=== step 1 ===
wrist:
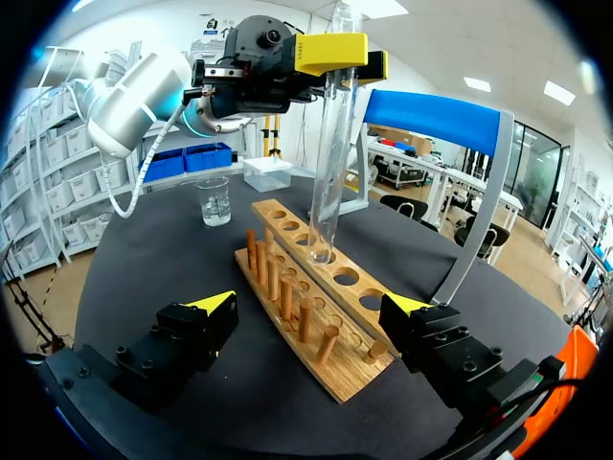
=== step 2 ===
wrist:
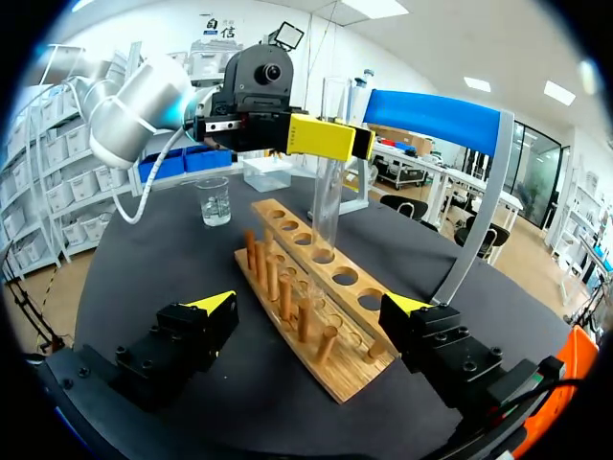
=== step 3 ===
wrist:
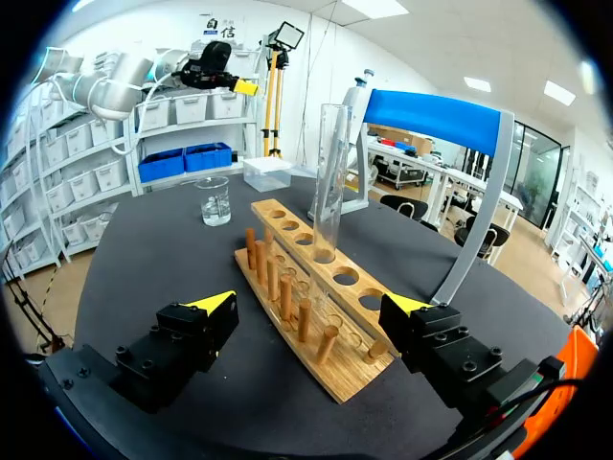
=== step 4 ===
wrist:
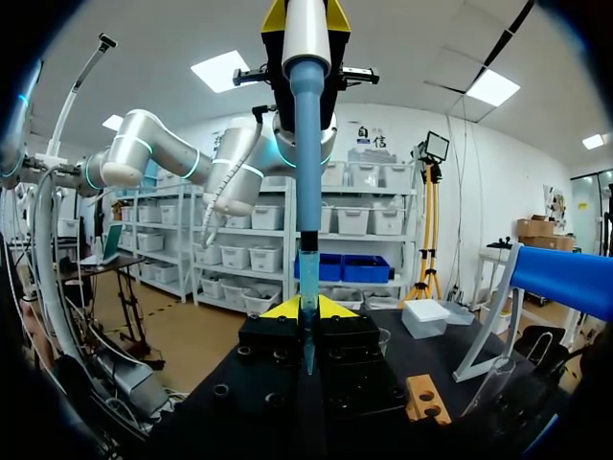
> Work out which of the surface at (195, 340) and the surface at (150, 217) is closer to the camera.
The surface at (195, 340)
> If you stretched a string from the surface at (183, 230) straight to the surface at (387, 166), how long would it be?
2.69 meters
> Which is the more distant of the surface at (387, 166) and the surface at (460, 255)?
The surface at (460, 255)
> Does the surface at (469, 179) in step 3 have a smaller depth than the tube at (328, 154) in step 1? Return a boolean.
False
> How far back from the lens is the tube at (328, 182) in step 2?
0.14 meters
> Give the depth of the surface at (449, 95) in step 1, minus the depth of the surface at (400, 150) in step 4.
1.61 meters
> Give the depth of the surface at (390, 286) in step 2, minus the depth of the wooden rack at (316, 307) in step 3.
0.05 meters
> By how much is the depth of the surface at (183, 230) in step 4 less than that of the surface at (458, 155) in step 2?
1.81 meters
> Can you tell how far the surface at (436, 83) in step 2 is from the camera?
3.54 meters
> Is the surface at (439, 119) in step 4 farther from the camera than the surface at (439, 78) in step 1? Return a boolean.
False
